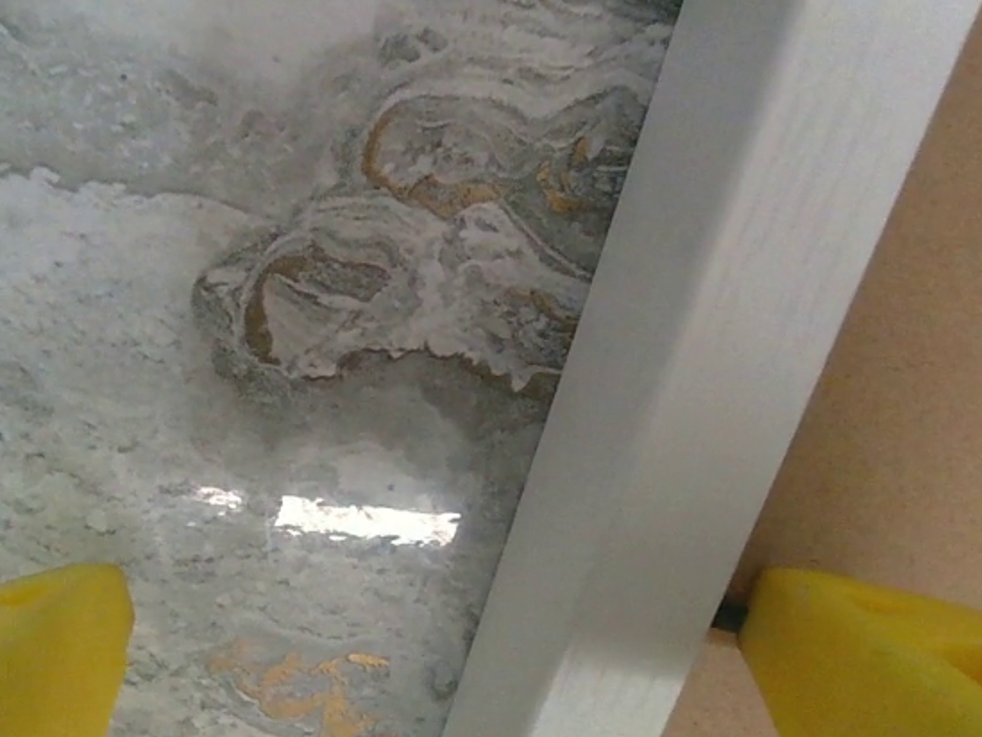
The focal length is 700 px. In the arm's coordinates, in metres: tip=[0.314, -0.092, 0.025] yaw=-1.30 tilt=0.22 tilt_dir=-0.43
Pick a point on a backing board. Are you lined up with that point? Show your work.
Backing board: pixel (925, 412)
Spot straight below the gripper: (430, 550)
Error right in the picture ≈ 0.072 m
Error up in the picture ≈ 0.021 m
Picture right, in the arm's axes = (cos(yaw), sin(yaw)) = (cos(-1.30), sin(-1.30)) = (0.267, -0.964)
Picture up, in the arm's axes = (-sin(yaw), cos(yaw)) = (0.964, 0.267)
Move = error right · picture right + error up · picture up = 0.072 · (0.267, -0.964) + 0.021 · (0.964, 0.267) = (0.039, -0.064) m
Target = tip + move = (0.314, -0.092) + (0.039, -0.064) = (0.353, -0.156) m
Distance to move = √(0.039² + (-0.064)²) = 0.075 m
Lined up (within 0.02 m)? 0.075 ≥ 0.02, so no
